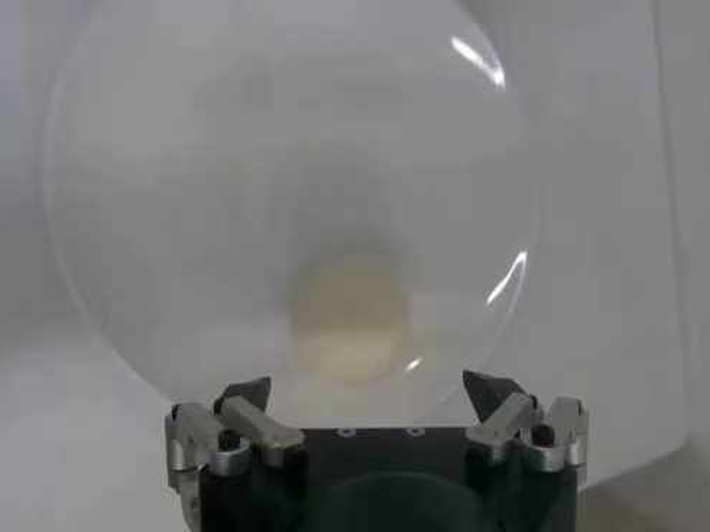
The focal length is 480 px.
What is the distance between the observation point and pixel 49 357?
0.27m

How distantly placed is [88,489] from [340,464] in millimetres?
206

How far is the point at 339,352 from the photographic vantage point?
0.32 m

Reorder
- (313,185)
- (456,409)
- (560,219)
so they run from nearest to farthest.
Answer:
1. (313,185)
2. (456,409)
3. (560,219)

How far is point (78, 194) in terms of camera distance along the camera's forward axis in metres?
0.26

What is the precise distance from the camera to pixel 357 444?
0.523 ft

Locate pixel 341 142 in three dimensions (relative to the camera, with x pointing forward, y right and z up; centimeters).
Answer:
(32.6, -0.9, 8.4)

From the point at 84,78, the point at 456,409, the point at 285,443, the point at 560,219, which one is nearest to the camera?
the point at 285,443

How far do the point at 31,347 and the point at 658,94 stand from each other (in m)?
0.54

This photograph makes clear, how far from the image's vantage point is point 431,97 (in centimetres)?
34.6

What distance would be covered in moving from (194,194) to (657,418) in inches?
17.91

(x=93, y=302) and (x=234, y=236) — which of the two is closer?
(x=93, y=302)

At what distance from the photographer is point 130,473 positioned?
0.917 feet

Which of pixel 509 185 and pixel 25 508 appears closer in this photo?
pixel 25 508

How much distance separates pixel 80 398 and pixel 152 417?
41 millimetres

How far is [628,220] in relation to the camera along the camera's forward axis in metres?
0.44

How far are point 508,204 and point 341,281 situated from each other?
14.6cm

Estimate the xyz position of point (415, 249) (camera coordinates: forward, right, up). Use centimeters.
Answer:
(34.8, 4.4, 1.2)

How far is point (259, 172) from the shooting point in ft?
1.00

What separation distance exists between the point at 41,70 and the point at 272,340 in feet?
0.67

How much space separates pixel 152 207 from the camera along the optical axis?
0.916 feet

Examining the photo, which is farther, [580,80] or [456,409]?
[580,80]

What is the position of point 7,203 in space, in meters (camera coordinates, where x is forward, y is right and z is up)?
(0.259, -0.190, 0.034)
